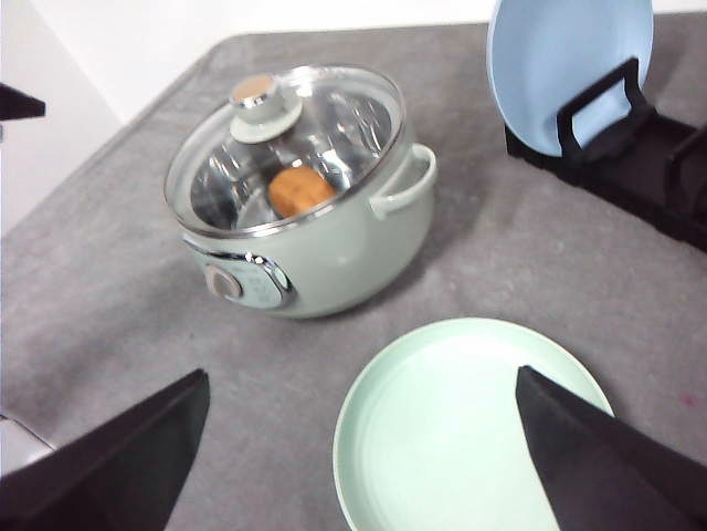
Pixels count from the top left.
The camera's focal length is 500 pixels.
line length the green plate at (468, 430) to the potato at (302, 191): 0.258 meters
distance from camera to the green plate at (468, 430): 0.376 meters
Euclidean distance the spot at pixel (388, 281) to the spot at pixel (649, 485): 0.393 meters
the potato at (302, 191) camera distance: 0.477 meters
the spot at pixel (40, 21) camera distance: 1.313 meters
further back: the spot at pixel (19, 315) or the spot at pixel (323, 259): The spot at pixel (19, 315)
depth of the spot at pixel (212, 120): 0.524 meters
depth reading for the spot at pixel (649, 485): 0.076 meters
